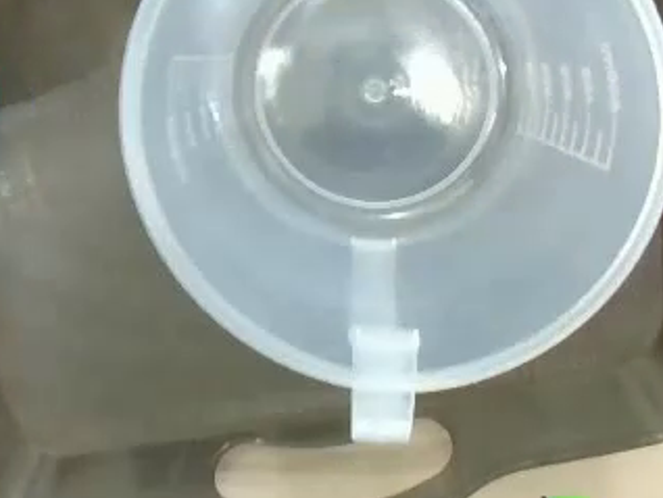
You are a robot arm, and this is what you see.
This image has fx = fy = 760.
The point at column 518, row 113 — depth? Roughly is fine. Don't use digits.
Twenty-two centimetres.

How far are the point at column 518, row 113 and the point at column 126, row 390 from each other? Roughly is fine. Don't use digits.
Sixteen centimetres.

Camera-to-point at column 301, row 471 range? Roughly is fine. Don't use digits.
Twenty-seven centimetres.

